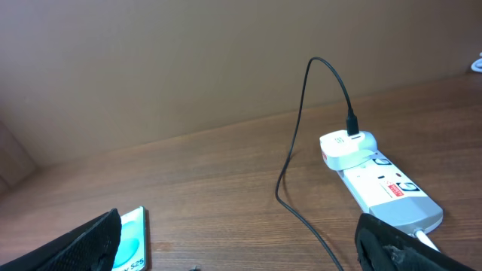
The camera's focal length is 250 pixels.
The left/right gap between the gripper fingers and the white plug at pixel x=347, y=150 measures 14.0 cm right.
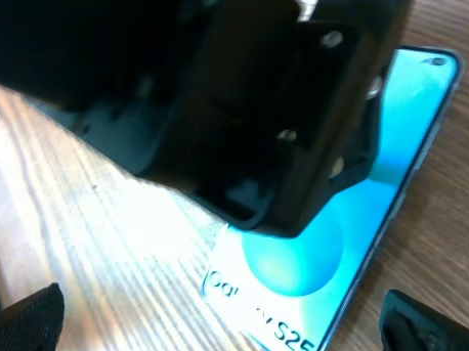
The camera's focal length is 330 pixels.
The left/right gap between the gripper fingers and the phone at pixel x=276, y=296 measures 2.6 cm right.
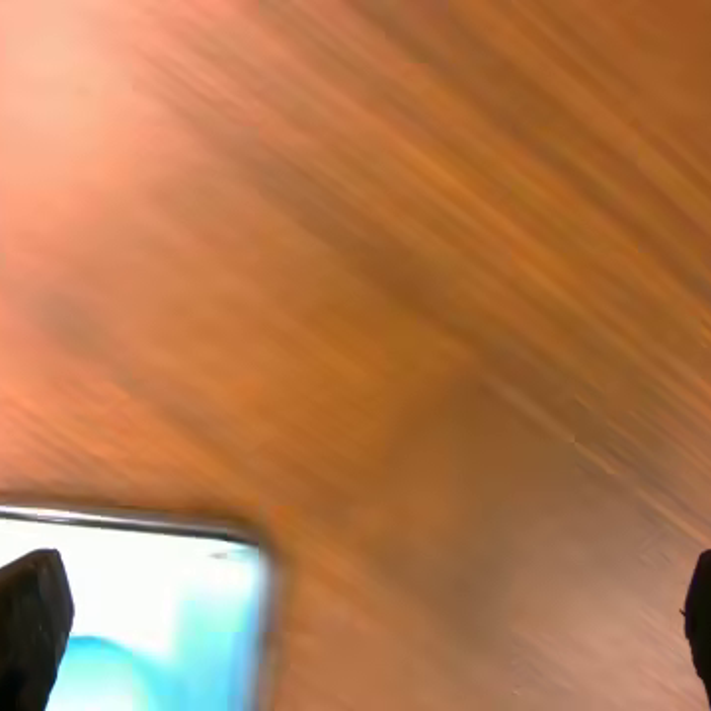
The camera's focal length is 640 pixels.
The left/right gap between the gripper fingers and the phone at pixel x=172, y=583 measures 4.8 cm left.
